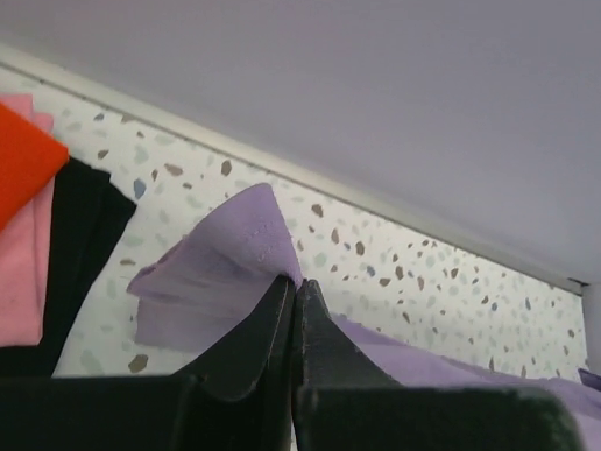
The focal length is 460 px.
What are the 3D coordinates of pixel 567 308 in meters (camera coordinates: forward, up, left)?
(0.805, -0.151, -0.488)

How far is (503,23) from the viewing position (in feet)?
1.13

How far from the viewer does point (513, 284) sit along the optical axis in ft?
2.44

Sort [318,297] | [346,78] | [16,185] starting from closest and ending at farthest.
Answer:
[318,297], [16,185], [346,78]

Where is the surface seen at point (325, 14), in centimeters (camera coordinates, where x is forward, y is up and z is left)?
(36.5, 17.3, -2.1)

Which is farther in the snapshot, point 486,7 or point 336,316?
point 336,316

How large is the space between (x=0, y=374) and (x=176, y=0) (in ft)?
1.06

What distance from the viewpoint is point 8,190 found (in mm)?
349

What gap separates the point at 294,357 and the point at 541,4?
1.154 ft

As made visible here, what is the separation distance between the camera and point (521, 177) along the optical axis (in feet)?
1.80

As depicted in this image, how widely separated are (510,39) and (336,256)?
1.047ft

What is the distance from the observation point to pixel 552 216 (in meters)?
0.63

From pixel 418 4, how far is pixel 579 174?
32.1 cm

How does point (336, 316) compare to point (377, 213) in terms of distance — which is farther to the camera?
point (377, 213)

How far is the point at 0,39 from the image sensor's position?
446 millimetres

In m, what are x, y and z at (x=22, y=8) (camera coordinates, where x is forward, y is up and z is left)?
(0.412, 0.196, 0.251)

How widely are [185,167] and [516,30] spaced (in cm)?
35.1

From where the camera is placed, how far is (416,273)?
0.64m

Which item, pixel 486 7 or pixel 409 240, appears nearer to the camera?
pixel 486 7

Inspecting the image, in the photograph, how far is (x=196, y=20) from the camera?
1.290ft

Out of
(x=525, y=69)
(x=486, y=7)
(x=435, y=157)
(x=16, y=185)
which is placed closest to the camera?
(x=486, y=7)

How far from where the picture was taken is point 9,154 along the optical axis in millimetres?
356

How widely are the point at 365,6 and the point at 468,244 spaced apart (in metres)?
0.47
